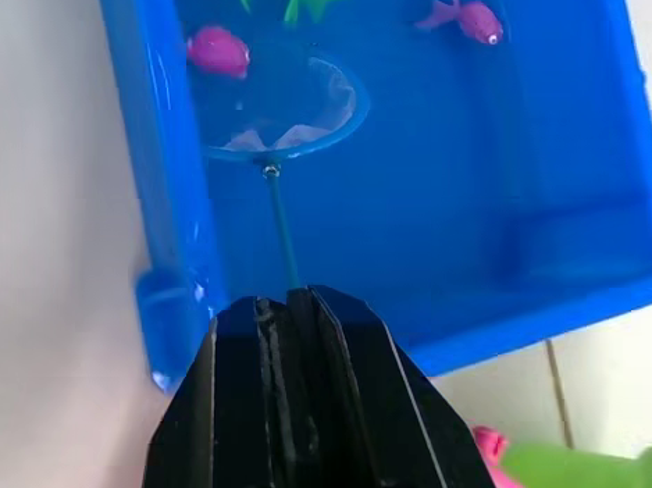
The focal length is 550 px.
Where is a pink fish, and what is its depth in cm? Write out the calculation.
Pixel: (216, 50)
Opposite edges: (211, 73), (225, 29)
Size in the image = √((225 − 211)² + (73 − 29)²) = 46 px
Physical size ≈ 1.7 cm
Distance = focal length × physical size / size in the image = 550 × 1.7 / 46 = 20.3 cm
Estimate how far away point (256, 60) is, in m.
0.207
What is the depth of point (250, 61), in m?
0.206
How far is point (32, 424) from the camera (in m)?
0.176
